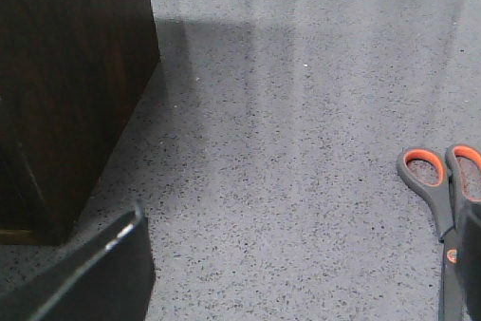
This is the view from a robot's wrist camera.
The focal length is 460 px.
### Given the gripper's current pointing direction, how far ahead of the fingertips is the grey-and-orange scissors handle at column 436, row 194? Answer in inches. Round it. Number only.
8

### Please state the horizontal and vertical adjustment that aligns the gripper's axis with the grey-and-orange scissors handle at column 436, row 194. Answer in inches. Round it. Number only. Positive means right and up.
(4, -4)

